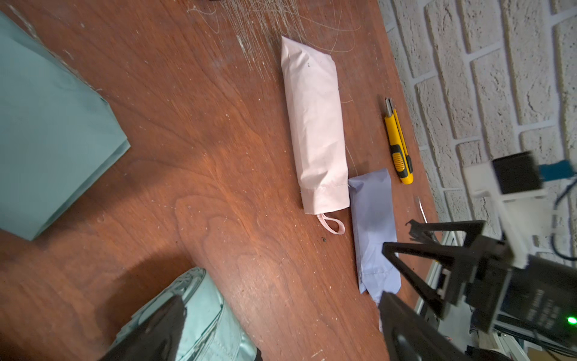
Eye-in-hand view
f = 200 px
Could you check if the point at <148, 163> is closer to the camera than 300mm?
Yes.
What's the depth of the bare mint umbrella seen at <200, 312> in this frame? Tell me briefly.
The depth of the bare mint umbrella seen at <200, 312> is 140mm.
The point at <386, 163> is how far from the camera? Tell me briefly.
From where the picture was taken, the point at <386, 163> is about 368mm away.
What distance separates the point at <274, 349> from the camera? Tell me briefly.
Relative to the camera, the point at <274, 349> sits at a depth of 212mm.
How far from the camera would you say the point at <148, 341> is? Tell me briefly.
The point at <148, 341> lies at roughly 69mm from the camera.
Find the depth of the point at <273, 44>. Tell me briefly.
In this image, the depth of the point at <273, 44> is roughly 232mm.
